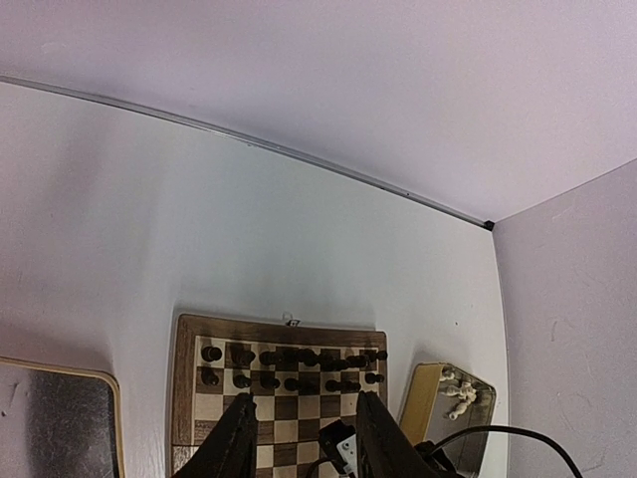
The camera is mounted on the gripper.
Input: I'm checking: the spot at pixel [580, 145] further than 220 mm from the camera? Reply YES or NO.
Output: YES.
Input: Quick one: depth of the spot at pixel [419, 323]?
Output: 544 mm.
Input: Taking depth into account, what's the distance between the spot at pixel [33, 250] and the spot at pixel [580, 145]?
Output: 856 mm.
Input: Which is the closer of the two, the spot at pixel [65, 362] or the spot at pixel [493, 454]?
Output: The spot at pixel [65, 362].
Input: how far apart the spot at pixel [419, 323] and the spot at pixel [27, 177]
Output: 620 mm.
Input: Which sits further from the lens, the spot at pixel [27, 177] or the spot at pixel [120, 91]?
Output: The spot at pixel [120, 91].
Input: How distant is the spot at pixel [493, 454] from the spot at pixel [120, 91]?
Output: 948 mm.
